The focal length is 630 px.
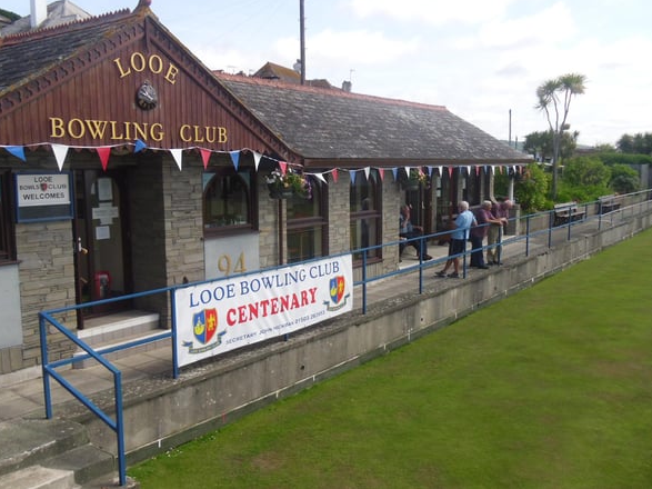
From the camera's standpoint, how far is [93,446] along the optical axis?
549cm

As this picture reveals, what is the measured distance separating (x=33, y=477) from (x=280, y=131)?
779cm

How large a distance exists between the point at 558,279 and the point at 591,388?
7452mm

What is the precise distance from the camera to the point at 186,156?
8815 mm

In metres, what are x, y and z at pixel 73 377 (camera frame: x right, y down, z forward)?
(-2.87, 1.51, 7.05)

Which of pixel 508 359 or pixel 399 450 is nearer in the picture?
pixel 399 450

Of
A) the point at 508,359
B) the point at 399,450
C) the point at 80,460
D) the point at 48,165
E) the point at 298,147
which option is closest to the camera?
the point at 80,460

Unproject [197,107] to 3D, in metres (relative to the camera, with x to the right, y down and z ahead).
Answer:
(-1.75, -1.86, 8.44)

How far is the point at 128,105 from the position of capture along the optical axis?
7589 millimetres

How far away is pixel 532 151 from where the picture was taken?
57.1 meters

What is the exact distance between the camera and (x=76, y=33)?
7.65m

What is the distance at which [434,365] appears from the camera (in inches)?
351

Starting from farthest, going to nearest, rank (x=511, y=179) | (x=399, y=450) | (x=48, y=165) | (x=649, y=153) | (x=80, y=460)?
(x=649, y=153) → (x=511, y=179) → (x=48, y=165) → (x=399, y=450) → (x=80, y=460)

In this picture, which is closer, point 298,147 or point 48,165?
point 48,165

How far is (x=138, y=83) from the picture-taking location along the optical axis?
7.69 metres

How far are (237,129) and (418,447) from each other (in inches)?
200

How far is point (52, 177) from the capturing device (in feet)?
24.3

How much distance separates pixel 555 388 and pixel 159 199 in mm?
5765

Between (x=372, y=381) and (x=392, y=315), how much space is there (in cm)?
158

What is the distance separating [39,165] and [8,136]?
92 cm

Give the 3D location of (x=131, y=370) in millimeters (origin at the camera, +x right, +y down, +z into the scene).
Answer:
(-2235, 1449, 7143)

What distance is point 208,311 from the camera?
6.80 metres
